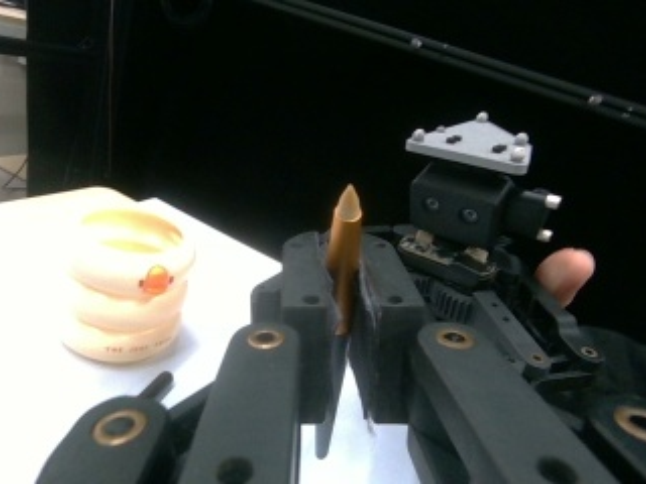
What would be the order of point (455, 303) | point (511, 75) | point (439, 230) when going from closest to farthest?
point (455, 303) → point (439, 230) → point (511, 75)

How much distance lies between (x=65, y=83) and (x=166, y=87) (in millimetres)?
284

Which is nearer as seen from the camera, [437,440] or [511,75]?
[437,440]

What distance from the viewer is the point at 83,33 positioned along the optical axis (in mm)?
1198

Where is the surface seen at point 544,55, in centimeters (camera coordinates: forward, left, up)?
(100.7, -49.1, 41.7)

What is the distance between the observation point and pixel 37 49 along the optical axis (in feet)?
3.529

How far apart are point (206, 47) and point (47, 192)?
697mm

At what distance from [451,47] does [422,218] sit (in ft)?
3.019

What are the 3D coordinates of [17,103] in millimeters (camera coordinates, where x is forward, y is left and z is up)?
(1470, 1092, 494)

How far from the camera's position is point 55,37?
1.145m

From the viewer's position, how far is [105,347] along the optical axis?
0.318 m

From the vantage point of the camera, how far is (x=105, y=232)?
13.43 inches

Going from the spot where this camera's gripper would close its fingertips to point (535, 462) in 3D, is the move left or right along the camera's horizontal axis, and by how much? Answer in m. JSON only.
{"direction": "right", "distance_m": 0.020}

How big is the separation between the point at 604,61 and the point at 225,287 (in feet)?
3.167

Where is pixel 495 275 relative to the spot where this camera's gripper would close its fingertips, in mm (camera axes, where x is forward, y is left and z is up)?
(108, -82, -10)

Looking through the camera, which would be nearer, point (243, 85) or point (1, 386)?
point (1, 386)

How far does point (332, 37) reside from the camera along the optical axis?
1080mm

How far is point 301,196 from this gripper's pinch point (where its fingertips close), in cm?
108.3

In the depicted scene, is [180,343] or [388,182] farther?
[388,182]

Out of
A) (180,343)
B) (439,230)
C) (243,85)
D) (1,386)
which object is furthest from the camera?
(243,85)

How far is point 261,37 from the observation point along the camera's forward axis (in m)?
1.134

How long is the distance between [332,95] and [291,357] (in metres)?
1.105

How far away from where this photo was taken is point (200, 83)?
122.8 cm

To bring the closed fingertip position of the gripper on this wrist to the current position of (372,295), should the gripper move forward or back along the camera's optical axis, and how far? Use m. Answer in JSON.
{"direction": "back", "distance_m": 0.029}

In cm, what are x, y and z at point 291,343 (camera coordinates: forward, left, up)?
(7.0, 0.5, -1.6)

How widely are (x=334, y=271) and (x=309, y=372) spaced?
0.026 m

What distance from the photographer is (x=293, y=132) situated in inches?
45.50
